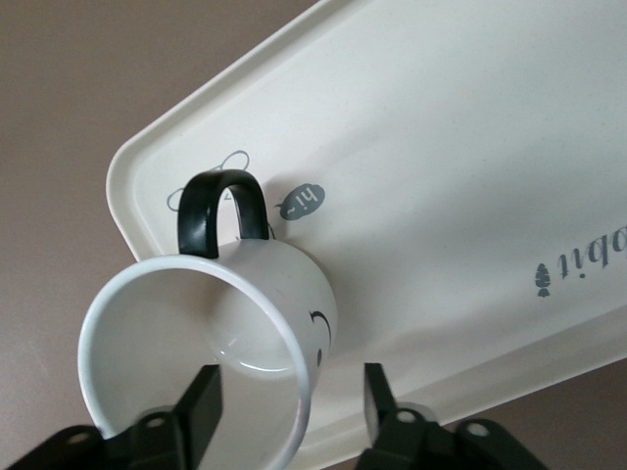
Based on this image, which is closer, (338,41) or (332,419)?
(338,41)

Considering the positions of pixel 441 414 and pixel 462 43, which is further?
pixel 441 414

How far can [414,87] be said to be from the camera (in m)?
0.189

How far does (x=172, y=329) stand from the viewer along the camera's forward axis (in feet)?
0.632

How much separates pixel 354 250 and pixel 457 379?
0.292ft

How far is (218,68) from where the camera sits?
21.1cm

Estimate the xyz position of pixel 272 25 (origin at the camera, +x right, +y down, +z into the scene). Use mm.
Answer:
(-23, -114, 202)

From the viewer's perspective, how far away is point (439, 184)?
192 mm

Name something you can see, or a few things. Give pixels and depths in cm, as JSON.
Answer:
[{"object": "tray", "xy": [441, 146], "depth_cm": 19.0}, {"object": "cup", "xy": [265, 283], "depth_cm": 14.1}]

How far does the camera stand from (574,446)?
7.72 inches

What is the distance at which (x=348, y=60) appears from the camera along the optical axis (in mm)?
194

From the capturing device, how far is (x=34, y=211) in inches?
9.90

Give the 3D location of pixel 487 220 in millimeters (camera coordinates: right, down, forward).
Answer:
(86, -9, 190)

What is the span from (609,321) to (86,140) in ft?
1.015

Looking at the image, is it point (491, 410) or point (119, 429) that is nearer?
point (119, 429)

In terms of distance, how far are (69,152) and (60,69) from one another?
51 mm

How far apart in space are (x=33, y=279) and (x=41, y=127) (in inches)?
4.04

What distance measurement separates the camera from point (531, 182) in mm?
183
